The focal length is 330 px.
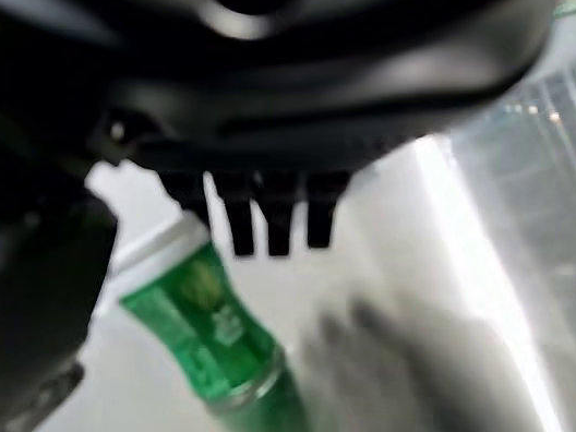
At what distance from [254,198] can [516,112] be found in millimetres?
262

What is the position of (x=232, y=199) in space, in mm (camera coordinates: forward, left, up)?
(124, 21, 6)

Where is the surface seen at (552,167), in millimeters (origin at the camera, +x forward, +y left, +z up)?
(199, -153, 28)

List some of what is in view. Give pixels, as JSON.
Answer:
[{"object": "can", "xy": [213, 337]}]

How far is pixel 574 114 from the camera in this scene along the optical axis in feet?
0.756

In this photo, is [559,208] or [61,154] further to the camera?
[559,208]

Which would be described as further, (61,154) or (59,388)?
(59,388)

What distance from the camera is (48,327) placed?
86mm

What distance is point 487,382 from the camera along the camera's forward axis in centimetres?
8.3

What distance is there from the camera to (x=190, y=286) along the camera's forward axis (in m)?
0.171

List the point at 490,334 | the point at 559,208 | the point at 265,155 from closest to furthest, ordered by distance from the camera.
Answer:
the point at 265,155 < the point at 490,334 < the point at 559,208

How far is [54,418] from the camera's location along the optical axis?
24.2cm

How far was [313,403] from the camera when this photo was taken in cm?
14.4

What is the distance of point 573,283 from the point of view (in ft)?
0.446

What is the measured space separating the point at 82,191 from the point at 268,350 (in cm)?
13.6

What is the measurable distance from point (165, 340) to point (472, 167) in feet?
0.774

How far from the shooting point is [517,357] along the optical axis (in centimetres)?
8.6

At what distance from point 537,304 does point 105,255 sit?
0.421ft
